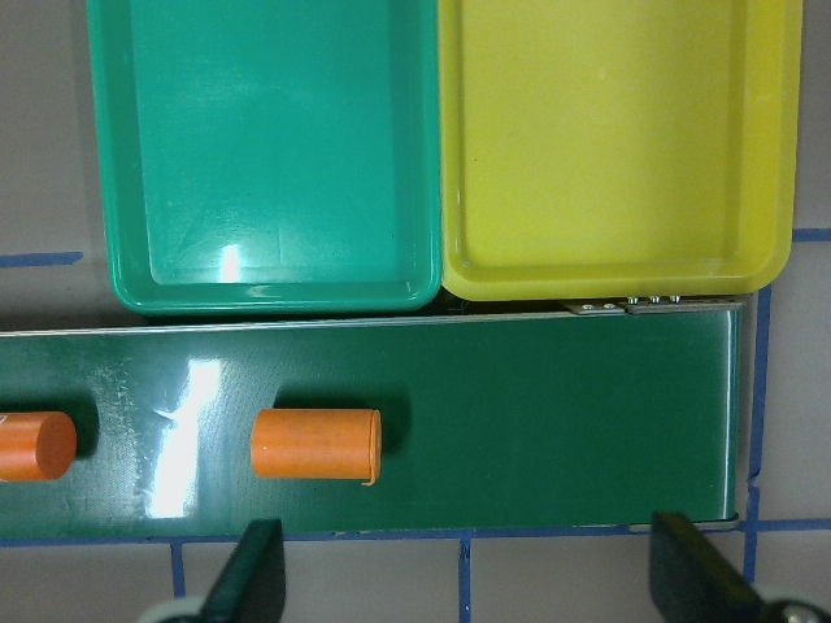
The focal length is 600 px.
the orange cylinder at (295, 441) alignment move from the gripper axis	left: 94 millimetres, then down: 55 millimetres
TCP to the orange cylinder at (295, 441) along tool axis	236 millimetres
